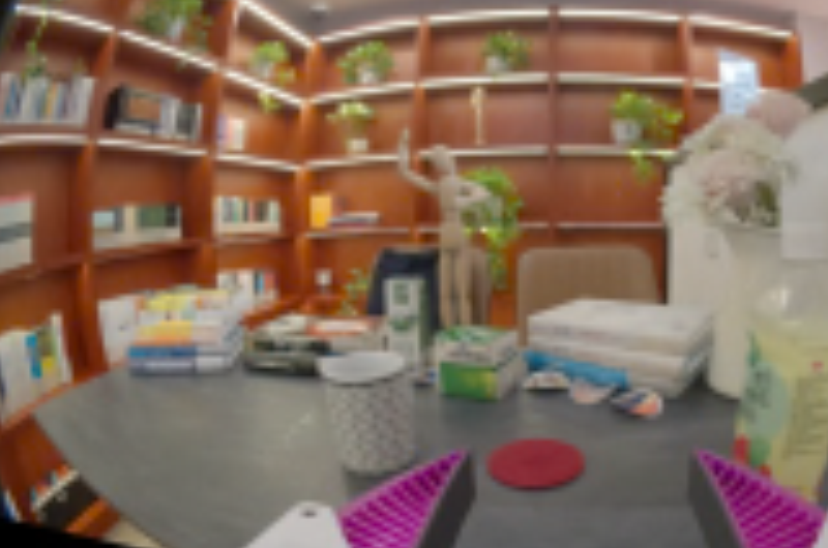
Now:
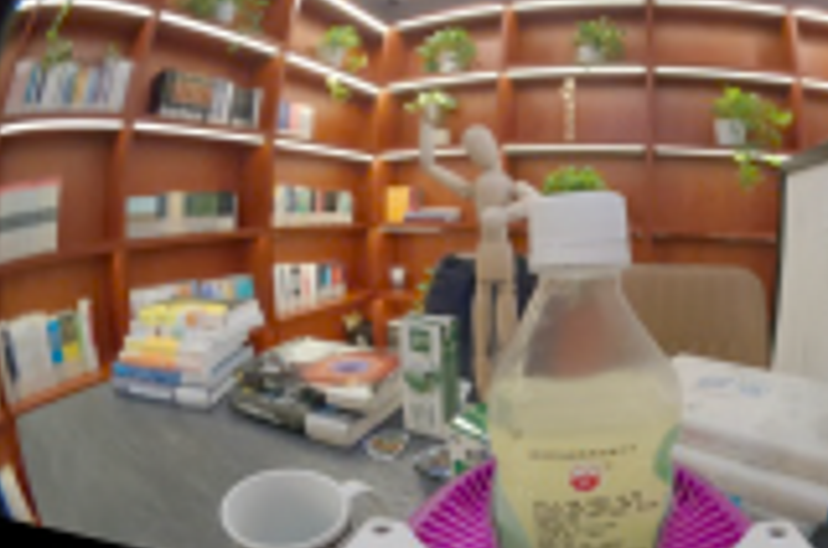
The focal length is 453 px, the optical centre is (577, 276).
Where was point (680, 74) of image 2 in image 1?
[581, 80]
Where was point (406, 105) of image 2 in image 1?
[328, 116]
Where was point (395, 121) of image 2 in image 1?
[318, 131]
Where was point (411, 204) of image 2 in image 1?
[334, 210]
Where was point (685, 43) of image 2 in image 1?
[586, 52]
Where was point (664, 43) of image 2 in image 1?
[567, 52]
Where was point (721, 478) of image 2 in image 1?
[609, 358]
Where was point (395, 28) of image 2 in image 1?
[318, 43]
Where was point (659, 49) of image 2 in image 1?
[562, 57]
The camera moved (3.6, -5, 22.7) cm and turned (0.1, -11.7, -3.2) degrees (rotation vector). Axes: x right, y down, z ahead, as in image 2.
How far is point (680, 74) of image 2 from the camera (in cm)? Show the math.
Match in image 1: (581, 80)
Lens distortion: too large to triangulate
Estimated depth: about 219.8 cm
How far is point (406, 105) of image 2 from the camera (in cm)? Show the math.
Match in image 1: (328, 116)
Lens distortion: too large to triangulate
Estimated depth: about 256.1 cm
